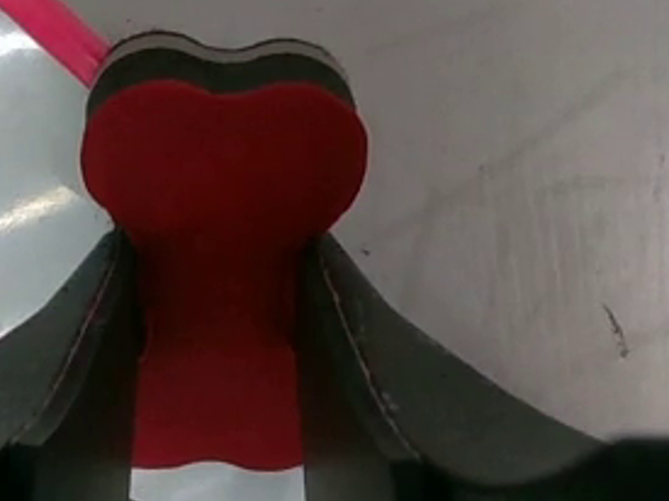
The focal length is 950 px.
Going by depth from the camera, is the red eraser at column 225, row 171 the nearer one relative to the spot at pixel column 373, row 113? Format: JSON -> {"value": true}
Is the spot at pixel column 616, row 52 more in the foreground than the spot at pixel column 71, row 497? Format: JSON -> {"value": false}
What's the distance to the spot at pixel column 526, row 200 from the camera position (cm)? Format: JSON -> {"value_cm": 24}
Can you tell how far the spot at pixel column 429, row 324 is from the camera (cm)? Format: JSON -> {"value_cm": 25}
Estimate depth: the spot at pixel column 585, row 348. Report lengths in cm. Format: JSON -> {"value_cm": 25}
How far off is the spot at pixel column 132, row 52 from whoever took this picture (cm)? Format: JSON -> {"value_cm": 13}
